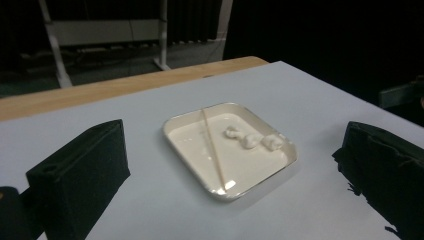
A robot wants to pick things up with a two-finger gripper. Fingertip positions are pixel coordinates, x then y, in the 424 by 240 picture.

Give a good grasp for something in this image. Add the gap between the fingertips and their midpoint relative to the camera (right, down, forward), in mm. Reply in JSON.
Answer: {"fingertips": [[219, 207], [222, 149]], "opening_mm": 90, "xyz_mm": [12, 67, 269]}

